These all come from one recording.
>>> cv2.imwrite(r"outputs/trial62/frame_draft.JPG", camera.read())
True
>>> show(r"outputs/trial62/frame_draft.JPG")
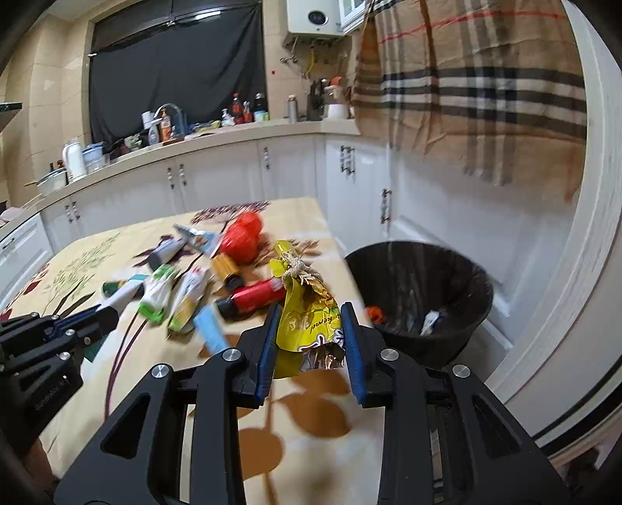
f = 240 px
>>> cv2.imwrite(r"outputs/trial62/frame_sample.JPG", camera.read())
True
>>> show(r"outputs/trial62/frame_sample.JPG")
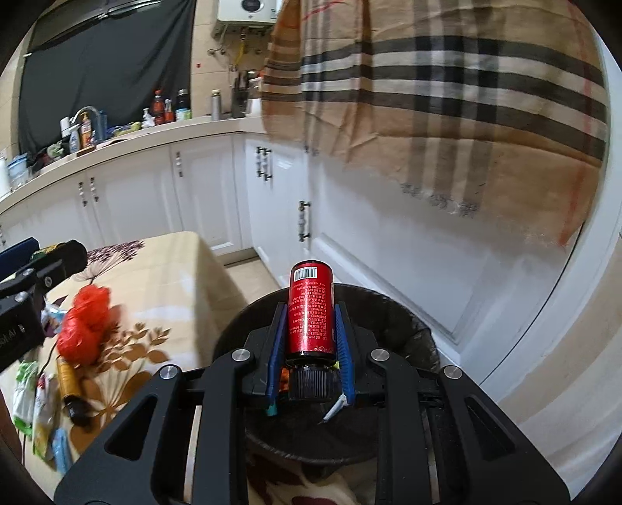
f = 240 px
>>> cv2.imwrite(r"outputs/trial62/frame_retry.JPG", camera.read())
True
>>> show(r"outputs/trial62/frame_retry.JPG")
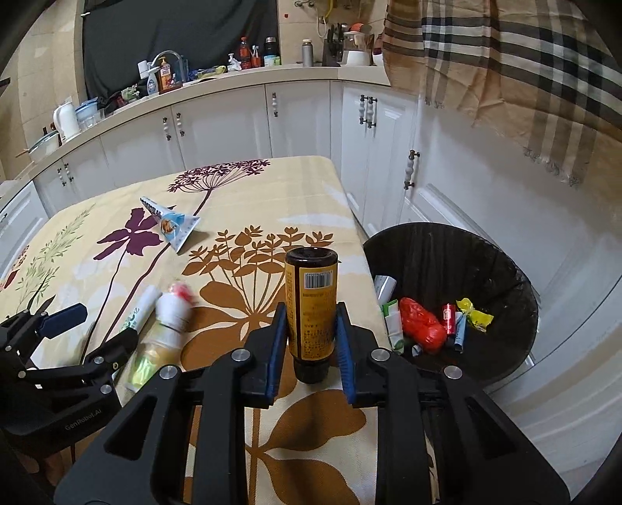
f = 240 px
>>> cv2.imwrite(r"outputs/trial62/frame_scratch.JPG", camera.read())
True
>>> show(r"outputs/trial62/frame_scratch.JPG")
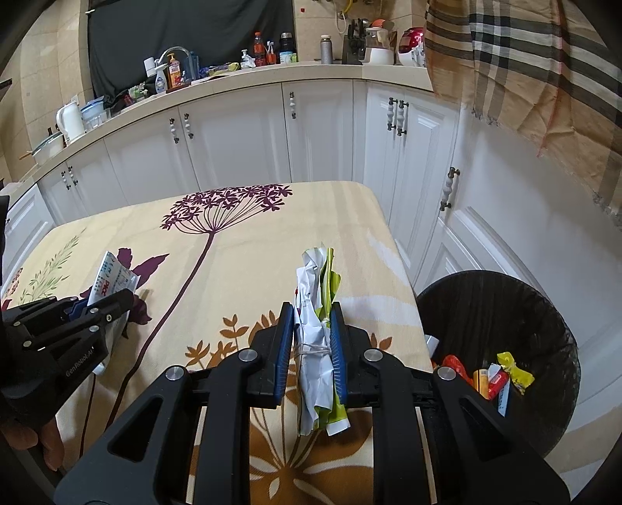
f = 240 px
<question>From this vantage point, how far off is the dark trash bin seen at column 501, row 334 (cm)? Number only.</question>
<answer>26.4</answer>
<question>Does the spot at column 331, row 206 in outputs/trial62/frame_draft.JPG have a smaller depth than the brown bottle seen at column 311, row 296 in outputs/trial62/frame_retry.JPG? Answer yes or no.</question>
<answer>No</answer>
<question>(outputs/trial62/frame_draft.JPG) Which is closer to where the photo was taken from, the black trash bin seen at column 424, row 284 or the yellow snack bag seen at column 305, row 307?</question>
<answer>yellow snack bag</answer>
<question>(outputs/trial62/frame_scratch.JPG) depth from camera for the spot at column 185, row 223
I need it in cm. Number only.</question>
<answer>25.4</answer>
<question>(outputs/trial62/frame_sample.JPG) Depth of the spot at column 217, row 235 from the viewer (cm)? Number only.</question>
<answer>117.9</answer>
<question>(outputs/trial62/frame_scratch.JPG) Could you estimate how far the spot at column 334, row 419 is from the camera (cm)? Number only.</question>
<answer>8.2</answer>
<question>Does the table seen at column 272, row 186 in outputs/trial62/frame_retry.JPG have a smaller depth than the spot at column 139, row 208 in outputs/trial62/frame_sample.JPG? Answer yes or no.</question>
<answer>Yes</answer>
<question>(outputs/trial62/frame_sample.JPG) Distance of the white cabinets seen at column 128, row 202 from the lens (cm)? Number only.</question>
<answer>84.1</answer>
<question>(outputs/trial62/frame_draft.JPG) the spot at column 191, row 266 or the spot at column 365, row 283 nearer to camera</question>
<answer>spot at column 191, row 266</answer>
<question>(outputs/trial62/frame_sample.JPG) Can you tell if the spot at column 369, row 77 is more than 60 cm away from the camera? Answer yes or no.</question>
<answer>No</answer>
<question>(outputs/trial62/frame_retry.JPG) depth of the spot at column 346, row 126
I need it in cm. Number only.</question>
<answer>99.6</answer>
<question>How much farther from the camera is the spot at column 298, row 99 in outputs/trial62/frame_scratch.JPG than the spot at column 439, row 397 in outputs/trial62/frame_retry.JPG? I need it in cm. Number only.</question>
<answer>77.5</answer>
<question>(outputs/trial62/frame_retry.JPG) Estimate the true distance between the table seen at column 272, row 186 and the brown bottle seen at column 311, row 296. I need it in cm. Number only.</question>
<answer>23.2</answer>
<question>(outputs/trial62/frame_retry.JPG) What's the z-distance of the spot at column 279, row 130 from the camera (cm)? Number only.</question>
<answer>101.4</answer>
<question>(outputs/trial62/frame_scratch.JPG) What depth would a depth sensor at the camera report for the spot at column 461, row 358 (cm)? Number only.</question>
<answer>26.8</answer>
